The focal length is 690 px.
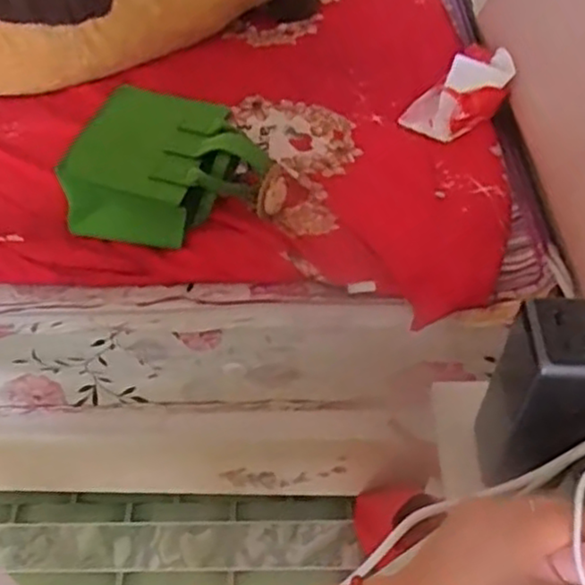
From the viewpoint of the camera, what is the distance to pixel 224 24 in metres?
1.37

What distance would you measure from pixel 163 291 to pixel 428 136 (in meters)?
0.49

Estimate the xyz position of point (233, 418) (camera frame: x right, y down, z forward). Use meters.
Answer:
(-0.089, 0.192, 1.033)

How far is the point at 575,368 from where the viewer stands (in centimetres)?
35.3

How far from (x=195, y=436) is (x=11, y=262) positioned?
14.45 inches

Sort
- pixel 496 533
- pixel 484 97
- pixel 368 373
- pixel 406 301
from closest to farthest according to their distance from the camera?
pixel 496 533 < pixel 406 301 < pixel 368 373 < pixel 484 97

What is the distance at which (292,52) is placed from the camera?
132.8 cm

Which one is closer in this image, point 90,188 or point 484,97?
point 90,188

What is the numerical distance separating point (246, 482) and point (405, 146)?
1.969 feet

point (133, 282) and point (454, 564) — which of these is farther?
point (133, 282)

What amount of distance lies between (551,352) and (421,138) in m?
0.82

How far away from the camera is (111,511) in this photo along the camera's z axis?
3.997 feet

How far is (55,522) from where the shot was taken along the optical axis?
1.20 metres

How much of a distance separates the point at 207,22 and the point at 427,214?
0.65 m

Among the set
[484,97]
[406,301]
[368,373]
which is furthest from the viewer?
[484,97]

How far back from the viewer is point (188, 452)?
1.06 m

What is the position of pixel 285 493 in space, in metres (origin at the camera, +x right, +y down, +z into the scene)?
(-0.011, 0.347, 1.163)

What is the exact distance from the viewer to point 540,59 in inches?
43.05

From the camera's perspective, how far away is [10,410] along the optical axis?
1.04 meters

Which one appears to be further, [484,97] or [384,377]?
[484,97]

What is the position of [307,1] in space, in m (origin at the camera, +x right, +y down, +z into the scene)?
(0.028, -0.574, 1.446)

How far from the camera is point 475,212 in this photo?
97.1 cm

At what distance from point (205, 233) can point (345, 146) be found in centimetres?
29.9
